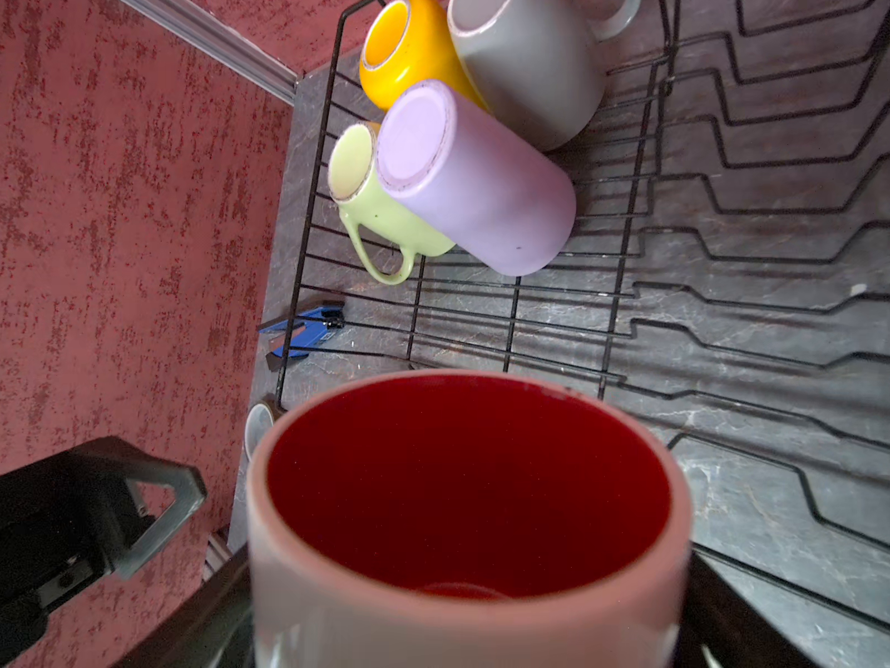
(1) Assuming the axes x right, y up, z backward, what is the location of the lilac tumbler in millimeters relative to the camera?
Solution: (6, 73, -195)
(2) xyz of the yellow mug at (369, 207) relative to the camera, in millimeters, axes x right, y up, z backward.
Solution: (-62, 81, -276)
